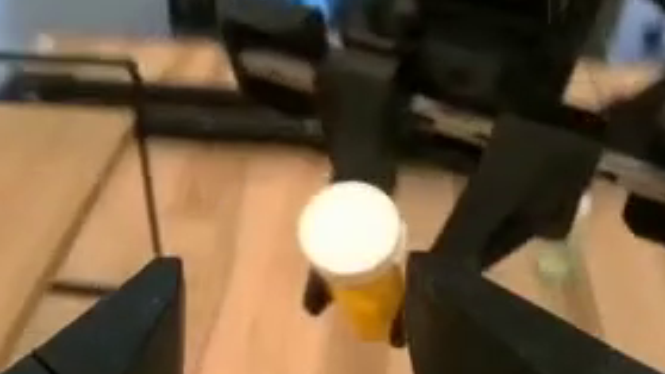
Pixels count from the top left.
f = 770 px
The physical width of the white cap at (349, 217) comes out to 0.026 meters.
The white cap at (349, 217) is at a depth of 0.196 meters.
